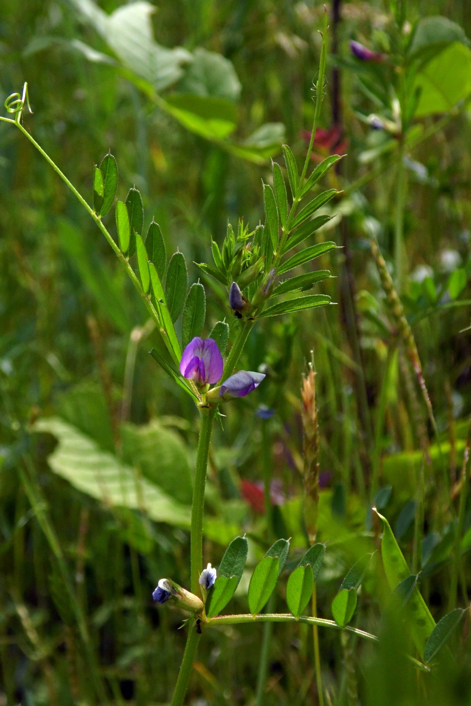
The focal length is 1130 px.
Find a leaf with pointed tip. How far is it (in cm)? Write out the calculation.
Location: (296, 305)
Edge pixels: (258, 314), (329, 297)
Apparent size = sqrt((329 - 258)^2 + (314 - 297)^2) = 73 px
Physical size ≈ 2.5 cm
Distance = focal length * physical size / apparent size = 1130 * 2.5 / 73 = 38.7 cm
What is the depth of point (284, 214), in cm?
38.5
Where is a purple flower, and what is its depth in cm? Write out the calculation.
Location: (201, 361)
Edge pixels: (200, 338), (204, 384)
Apparent size = sqrt((204 - 200)^2 + (384 - 338)^2) = 46 px
Physical size ≈ 1.5 cm
Distance = focal length * physical size / apparent size = 1130 * 1.5 / 46 = 36.8 cm
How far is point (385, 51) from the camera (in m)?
0.561
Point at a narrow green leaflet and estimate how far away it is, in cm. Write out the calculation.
Location: (399, 575)
Edge pixels: (375, 508), (423, 654)
Apparent size = sqrt((423 - 375)^2 + (654 - 508)^2) = 154 px
Physical size ≈ 5.3 cm
Distance = focal length * physical size / apparent size = 1130 * 5.3 / 154 = 38.9 cm
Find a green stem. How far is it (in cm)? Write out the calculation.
Location: (199, 495)
Edge pixels: (192, 591), (206, 407)
Apparent size = sqrt((206 - 192)^2 + (591 - 407)^2) = 185 px
Physical size ≈ 6.2 cm
Distance = focal length * physical size / apparent size = 1130 * 6.2 / 185 = 37.9 cm
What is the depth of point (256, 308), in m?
0.366
